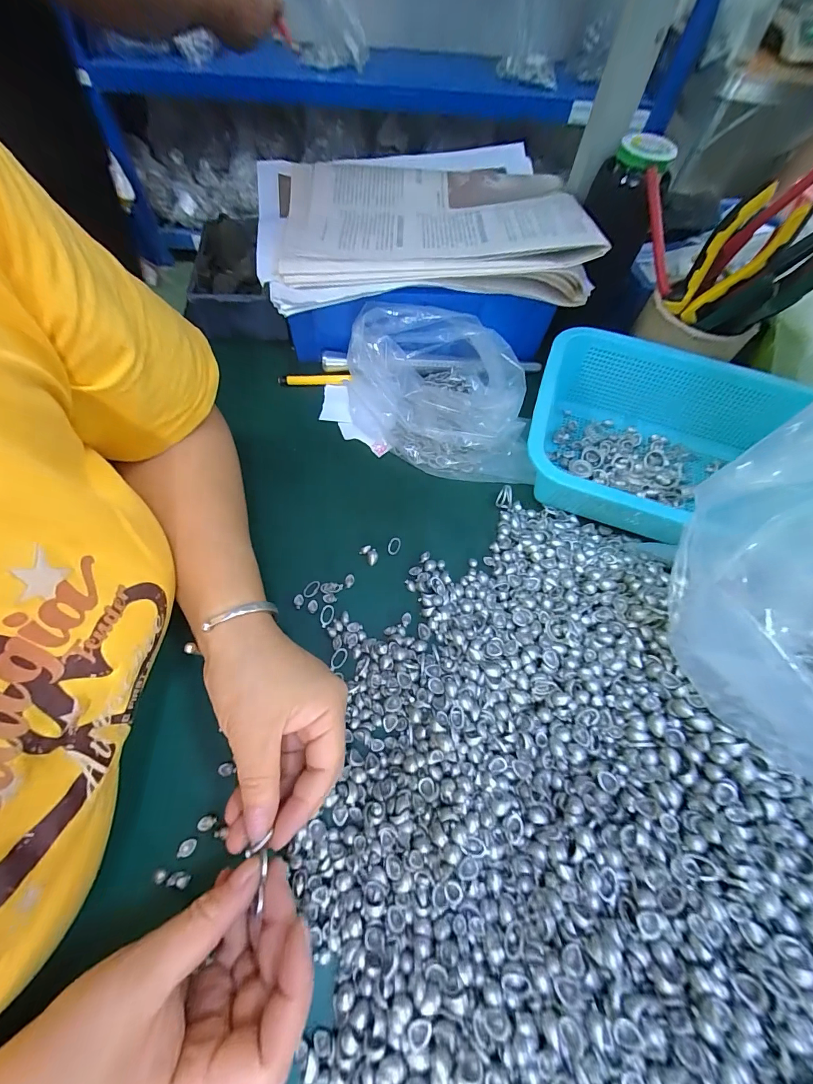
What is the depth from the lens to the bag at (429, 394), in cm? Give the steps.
Edges: (347, 394), (525, 394)
Actual span across the view ≈ 16.9 cm
Apparent span = 525 - 347 = 178 px
Focal length ≈ 390 px
Depth = focal length × actual span / apparent span = 390 × 16.9 / 178 = 37.0 cm
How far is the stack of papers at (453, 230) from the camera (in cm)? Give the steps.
Edges: (258, 254), (608, 241)
Actual span across the view ≈ 34.5 cm
Apparent span = √((608 - 258)² + (254 - 241)²) = 350 px
Depth = focal length × actual span / apparent span = 390 × 34.5 / 350 = 38.4 cm
